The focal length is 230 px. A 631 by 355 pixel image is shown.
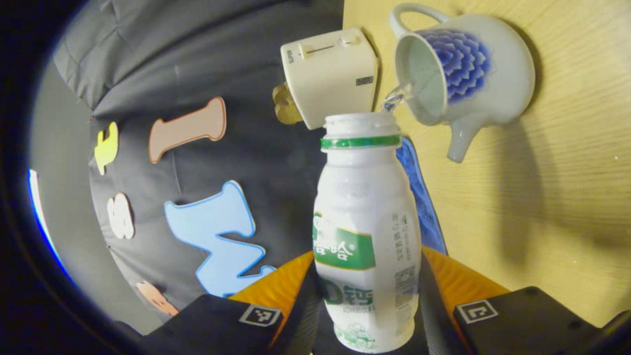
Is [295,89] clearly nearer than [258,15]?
Yes

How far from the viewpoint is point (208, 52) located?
63.4cm

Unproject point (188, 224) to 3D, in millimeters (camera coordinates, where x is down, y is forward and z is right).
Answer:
(170, 601, -390)

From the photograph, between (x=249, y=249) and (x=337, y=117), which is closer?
(x=337, y=117)

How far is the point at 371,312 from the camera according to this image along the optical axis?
0.326ft

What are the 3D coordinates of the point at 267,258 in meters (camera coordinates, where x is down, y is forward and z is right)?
(0.251, 0.581, -0.140)

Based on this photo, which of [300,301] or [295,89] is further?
[295,89]

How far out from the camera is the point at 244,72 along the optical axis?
2.032 ft

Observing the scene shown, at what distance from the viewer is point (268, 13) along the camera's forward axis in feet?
1.890

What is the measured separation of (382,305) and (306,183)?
0.484m

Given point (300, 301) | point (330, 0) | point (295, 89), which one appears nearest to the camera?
point (300, 301)

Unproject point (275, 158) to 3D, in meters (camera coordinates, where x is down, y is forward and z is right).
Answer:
(-0.054, 0.587, -0.106)

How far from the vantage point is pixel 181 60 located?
2.120ft

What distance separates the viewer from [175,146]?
634mm

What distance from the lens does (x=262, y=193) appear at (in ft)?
1.921

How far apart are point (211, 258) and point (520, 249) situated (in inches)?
27.93

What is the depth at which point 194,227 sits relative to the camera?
59.9 centimetres

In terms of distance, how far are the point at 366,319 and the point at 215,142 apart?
2.068 feet

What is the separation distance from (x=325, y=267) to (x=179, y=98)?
2.713 feet

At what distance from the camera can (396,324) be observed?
105 millimetres

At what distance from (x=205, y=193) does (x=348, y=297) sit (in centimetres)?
60.8

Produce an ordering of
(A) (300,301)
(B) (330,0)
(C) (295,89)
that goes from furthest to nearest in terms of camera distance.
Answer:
(B) (330,0), (C) (295,89), (A) (300,301)

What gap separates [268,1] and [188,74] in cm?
40.2
